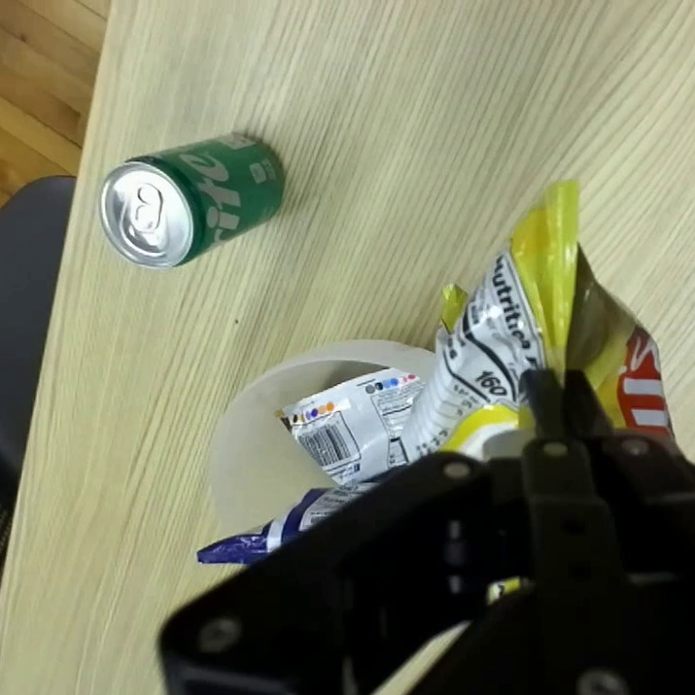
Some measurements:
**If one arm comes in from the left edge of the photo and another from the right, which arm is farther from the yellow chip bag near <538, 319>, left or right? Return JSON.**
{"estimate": "left"}

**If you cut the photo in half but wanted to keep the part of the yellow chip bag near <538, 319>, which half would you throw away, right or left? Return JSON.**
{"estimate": "left"}

